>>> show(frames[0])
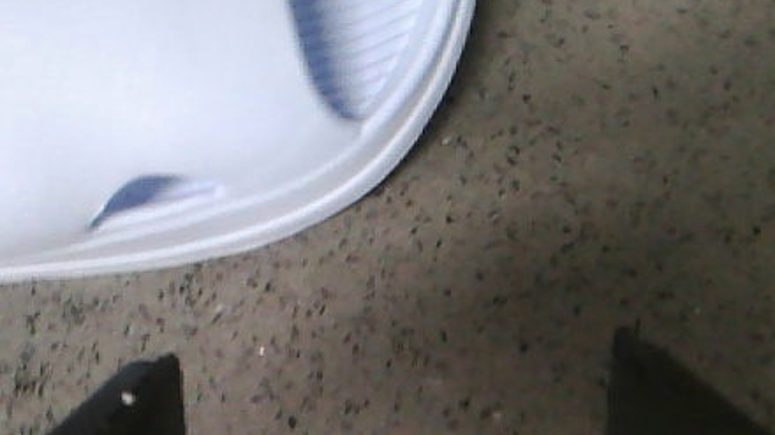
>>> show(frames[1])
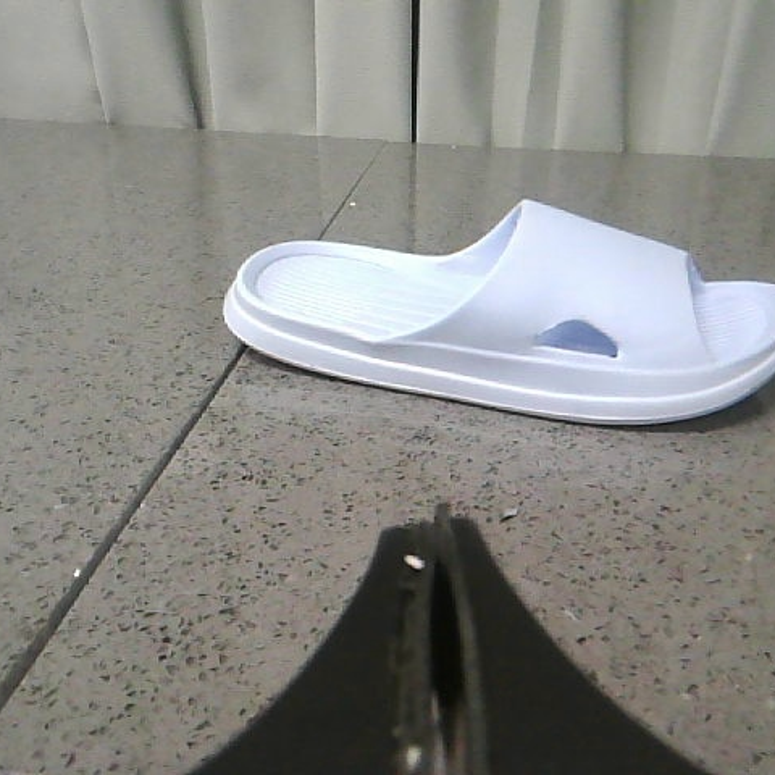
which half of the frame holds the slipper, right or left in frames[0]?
left
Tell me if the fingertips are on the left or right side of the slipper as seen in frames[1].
left
